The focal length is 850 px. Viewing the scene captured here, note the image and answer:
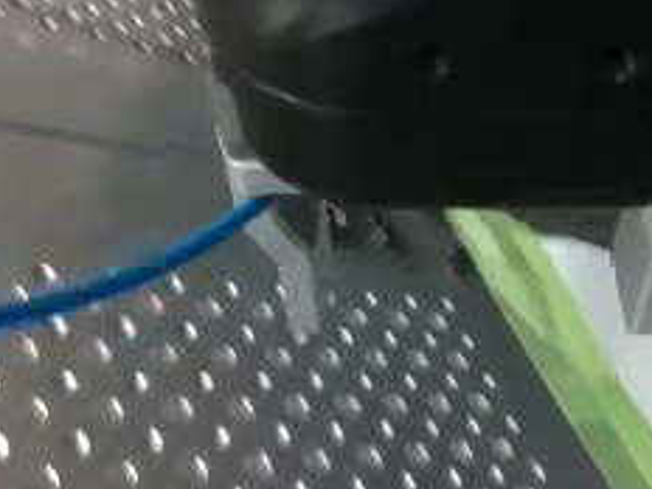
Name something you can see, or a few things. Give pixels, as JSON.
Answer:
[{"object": "blue cable", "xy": [88, 290]}]

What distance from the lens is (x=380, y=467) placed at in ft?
0.89

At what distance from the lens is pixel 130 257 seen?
0.956 ft

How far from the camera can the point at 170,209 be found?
1.045 ft

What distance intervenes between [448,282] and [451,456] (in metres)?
0.10

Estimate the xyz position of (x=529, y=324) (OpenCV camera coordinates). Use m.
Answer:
(0.090, 0.035, 0.369)

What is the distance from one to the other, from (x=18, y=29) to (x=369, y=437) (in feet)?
0.70

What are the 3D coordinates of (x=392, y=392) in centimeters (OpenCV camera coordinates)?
(2.3, 5.2, 29.9)

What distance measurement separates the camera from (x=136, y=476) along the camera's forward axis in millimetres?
233

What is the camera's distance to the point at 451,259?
0.38m

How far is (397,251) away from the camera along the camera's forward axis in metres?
0.36

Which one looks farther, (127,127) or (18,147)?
(127,127)

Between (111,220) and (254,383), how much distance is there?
7.7cm

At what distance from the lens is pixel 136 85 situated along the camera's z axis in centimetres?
36.5

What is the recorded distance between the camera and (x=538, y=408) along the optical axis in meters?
0.33

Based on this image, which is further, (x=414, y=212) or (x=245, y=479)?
(x=414, y=212)

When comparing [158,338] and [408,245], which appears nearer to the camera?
[158,338]

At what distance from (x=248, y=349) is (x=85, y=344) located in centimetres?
5.2
